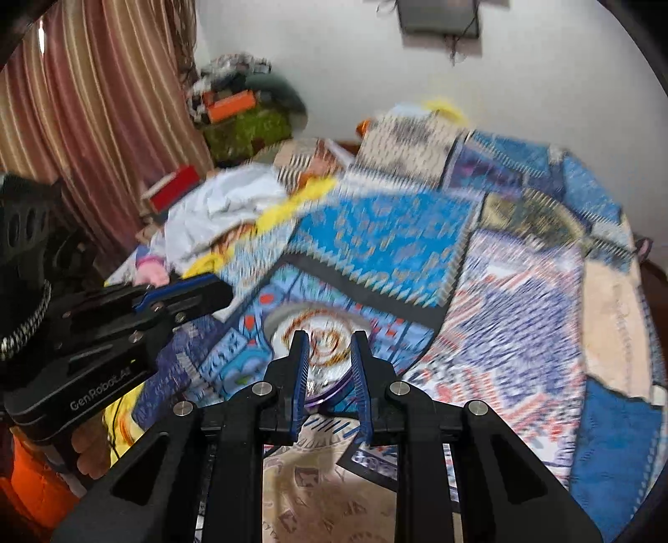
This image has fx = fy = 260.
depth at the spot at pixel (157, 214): 0.973 meters
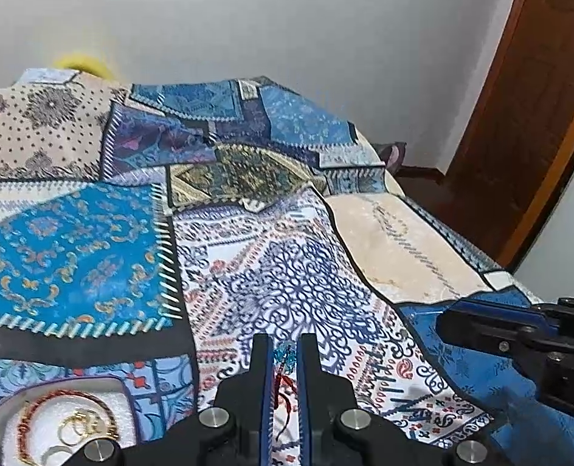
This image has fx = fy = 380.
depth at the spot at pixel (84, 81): 0.635 meters
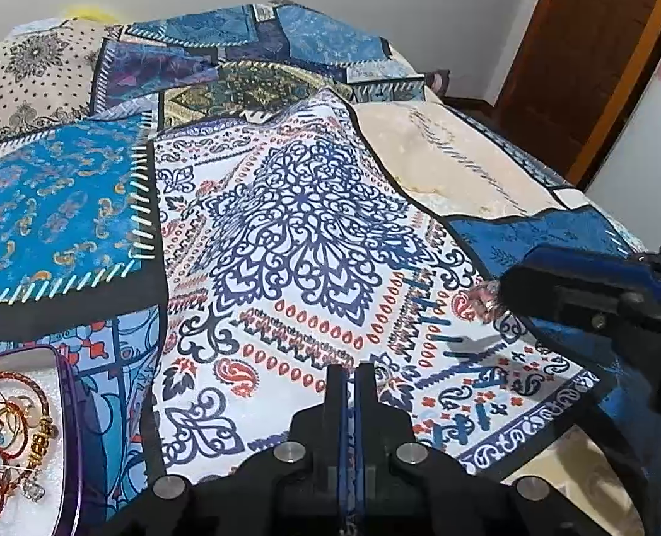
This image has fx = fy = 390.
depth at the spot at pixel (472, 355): 0.157 meters
